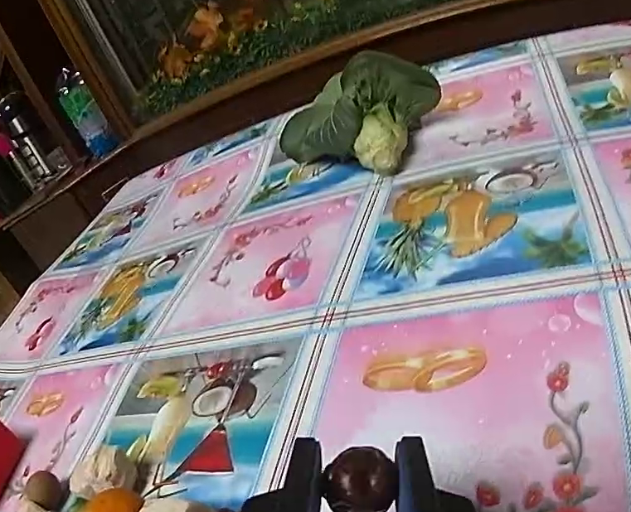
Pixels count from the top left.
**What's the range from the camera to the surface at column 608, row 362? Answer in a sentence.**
Seen from the camera, the surface at column 608, row 362 lies at a depth of 164 mm.

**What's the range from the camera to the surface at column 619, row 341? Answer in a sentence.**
Seen from the camera, the surface at column 619, row 341 lies at a depth of 169 mm.

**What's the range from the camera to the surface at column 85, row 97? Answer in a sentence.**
Seen from the camera, the surface at column 85, row 97 lies at a depth of 1402 mm.

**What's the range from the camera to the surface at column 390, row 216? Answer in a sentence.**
Seen from the camera, the surface at column 390, row 216 lies at a depth of 322 mm.

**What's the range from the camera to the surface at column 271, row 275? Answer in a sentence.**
Seen from the camera, the surface at column 271, row 275 lies at a depth of 325 mm.

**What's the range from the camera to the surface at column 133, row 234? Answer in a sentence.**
Seen from the camera, the surface at column 133, row 234 lies at a depth of 541 mm.

